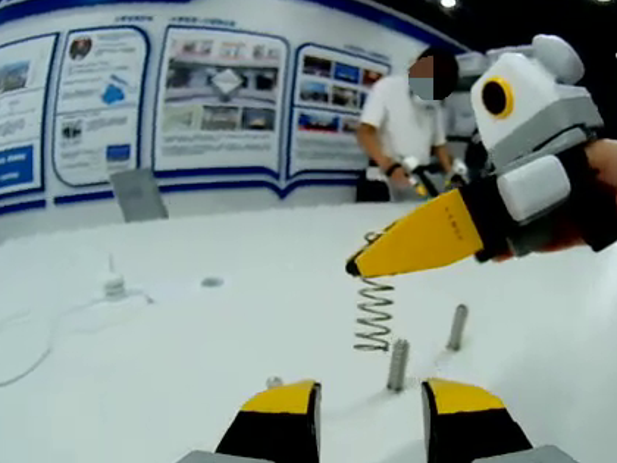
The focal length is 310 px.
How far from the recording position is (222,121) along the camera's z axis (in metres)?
2.07

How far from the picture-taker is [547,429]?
173 millimetres

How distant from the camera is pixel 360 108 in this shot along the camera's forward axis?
8.412 ft

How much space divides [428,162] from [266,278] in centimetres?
138.9

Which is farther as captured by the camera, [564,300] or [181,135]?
[181,135]

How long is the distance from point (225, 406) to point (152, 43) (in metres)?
2.25

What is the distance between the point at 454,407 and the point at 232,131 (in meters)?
2.27

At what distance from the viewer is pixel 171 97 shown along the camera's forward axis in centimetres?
184.3

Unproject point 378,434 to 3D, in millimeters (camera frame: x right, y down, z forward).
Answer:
(50, 167, 213)

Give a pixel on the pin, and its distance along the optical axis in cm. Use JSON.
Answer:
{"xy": [400, 365], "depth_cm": 25.2}

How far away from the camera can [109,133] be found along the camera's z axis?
1699mm

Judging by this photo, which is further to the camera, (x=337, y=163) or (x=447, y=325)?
(x=337, y=163)

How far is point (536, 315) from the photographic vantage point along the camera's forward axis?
371 mm

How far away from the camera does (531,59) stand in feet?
0.44

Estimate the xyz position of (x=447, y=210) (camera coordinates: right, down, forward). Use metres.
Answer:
(0.052, -0.008, 0.108)

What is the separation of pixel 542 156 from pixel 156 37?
233.7 centimetres

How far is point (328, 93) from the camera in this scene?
238.6 cm

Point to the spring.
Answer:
(372,313)
